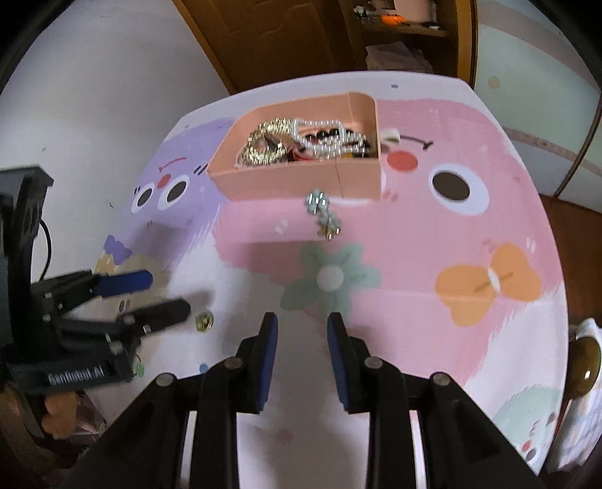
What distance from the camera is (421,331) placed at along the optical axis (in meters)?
0.143

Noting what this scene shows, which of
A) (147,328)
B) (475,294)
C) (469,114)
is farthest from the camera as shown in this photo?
(469,114)

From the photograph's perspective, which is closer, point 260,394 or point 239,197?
point 260,394

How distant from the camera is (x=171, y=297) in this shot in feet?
0.717

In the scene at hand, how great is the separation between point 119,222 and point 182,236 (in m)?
0.227

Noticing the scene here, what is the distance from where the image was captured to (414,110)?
245mm

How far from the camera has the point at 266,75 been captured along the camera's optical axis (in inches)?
44.15

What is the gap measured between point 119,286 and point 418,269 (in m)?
0.251

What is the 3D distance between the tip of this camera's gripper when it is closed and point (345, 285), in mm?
59

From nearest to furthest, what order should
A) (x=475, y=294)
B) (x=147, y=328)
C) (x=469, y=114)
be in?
(x=147, y=328)
(x=475, y=294)
(x=469, y=114)

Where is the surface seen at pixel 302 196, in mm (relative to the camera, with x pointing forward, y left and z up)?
(221, -1, 62)

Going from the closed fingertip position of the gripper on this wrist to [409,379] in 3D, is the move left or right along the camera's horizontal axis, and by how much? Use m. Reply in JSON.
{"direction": "right", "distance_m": 0.038}

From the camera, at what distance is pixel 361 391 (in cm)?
6.7

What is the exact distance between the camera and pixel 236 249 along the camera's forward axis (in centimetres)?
22.0

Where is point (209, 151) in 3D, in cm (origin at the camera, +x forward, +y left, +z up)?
(32.5, 15.1, 17.5)

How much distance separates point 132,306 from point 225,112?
39.2 centimetres

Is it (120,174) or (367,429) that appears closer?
(367,429)

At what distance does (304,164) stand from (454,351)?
187mm

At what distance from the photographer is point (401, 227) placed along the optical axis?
0.601ft

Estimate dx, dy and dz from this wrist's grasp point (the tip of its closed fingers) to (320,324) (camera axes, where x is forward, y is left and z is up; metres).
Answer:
(0.038, -0.013, -0.013)

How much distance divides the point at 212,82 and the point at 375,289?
62.53 inches

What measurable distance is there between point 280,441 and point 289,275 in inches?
5.40

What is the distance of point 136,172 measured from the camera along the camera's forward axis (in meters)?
0.766

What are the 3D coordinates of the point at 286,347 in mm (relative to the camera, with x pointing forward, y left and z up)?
(166, 11, -67)

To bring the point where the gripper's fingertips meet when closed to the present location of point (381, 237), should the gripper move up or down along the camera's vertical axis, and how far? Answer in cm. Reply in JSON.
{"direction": "up", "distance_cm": 5.5}

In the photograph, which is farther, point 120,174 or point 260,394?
point 120,174

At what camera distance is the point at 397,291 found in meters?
0.161
